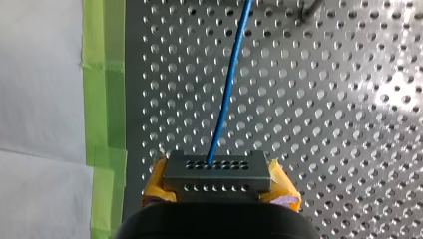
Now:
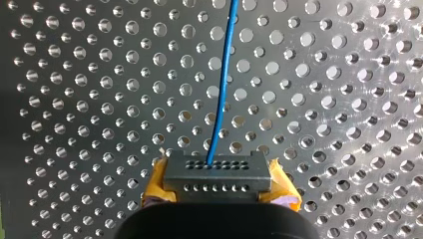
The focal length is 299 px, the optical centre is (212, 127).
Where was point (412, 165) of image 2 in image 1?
[407, 231]
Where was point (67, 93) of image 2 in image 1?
hidden
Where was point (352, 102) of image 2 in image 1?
[366, 190]
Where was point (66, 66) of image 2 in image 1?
hidden
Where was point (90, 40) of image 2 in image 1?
[193, 149]
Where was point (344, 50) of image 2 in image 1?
[359, 159]
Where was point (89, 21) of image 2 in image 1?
[194, 138]
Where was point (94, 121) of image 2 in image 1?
hidden
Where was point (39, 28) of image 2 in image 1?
[160, 141]
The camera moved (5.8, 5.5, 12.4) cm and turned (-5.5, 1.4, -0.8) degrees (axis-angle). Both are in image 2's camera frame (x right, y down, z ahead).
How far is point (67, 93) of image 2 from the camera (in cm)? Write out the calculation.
Match in image 1: hidden, so can't triangulate
Depth ≈ 23.2 cm
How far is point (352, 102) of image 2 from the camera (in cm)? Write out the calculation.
Match in image 1: (366, 190)
Lens distortion: small
Without the rotation = (366, 190) rotated by (5.5, -1.4, 0.8) degrees = (354, 162)
Parallax in y = 162 − 102 = 60 px
Pixels from centre = 162 − 127 = 35 px
Depth = (focal length × move down − pixels from centre × move ahead) / parallax = (299 × 5.5 − 35 × 12.4) / 60 = (1644.5 − 434) / 60 = 1210.5 / 60 = 20.2 cm
